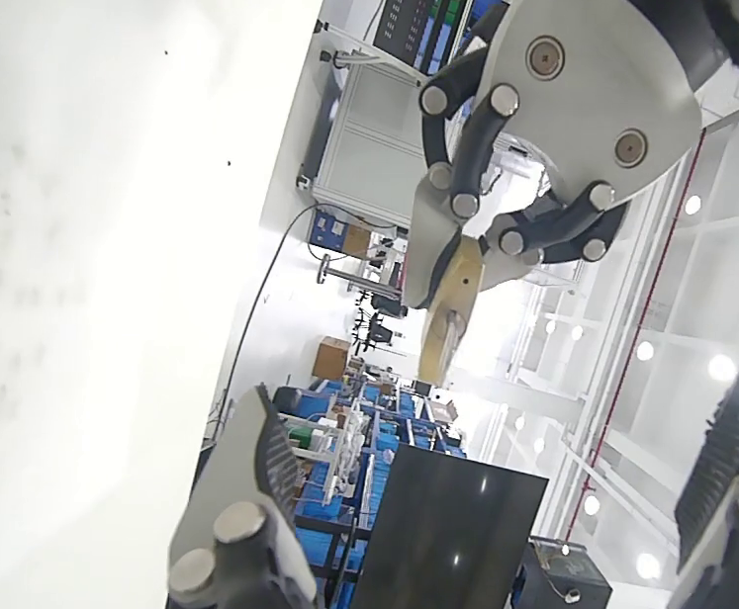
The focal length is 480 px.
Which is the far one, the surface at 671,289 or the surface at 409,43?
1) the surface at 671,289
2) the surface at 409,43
1)
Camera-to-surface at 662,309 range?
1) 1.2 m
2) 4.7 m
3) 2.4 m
2)
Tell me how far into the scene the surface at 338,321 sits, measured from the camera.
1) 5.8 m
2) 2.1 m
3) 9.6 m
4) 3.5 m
1)
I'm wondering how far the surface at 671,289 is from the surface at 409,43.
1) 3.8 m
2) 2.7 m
1)
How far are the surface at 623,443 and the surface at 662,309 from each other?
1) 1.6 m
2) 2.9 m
1)
